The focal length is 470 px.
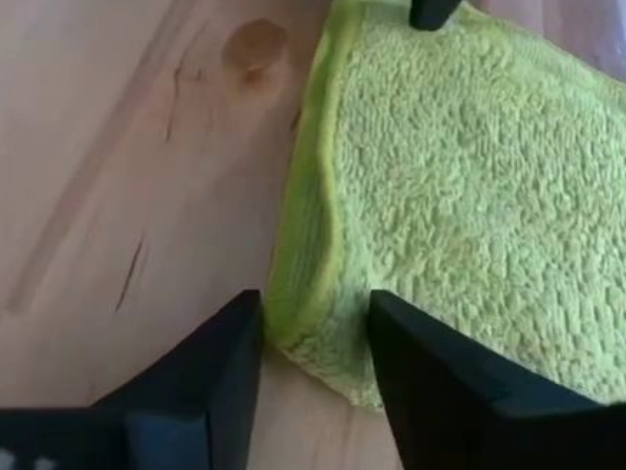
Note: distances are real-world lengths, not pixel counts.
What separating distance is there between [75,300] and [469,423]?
7.8cm

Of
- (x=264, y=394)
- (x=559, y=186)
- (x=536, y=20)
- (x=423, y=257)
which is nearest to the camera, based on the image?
(x=264, y=394)

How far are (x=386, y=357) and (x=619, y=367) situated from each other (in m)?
0.080

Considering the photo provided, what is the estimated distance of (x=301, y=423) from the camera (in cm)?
10.0

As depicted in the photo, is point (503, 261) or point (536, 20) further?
point (536, 20)

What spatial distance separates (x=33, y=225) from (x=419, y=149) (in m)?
0.104

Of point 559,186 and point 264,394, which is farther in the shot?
point 559,186

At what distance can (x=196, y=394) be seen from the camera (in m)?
0.060

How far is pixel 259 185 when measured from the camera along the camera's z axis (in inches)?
4.80

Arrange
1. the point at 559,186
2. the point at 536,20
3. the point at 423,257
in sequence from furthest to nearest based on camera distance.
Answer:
1. the point at 536,20
2. the point at 559,186
3. the point at 423,257

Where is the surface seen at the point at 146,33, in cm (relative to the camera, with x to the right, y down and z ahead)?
(-4.8, -5.8, 13.1)

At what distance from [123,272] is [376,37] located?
0.107 metres

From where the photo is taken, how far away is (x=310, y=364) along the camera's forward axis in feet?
0.341

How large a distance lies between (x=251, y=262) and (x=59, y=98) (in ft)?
0.212

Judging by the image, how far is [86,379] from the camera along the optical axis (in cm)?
8.9

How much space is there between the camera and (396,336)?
8.8 centimetres

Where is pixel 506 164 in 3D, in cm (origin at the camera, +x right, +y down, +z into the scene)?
(5.9, -2.2, 14.7)

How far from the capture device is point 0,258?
0.093 meters

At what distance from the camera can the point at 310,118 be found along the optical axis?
0.131 m

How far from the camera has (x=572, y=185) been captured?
153mm

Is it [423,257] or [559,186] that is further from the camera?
[559,186]

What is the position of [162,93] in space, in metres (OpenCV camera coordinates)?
(-0.041, -0.039, 0.124)

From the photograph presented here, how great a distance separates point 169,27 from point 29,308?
0.294 ft
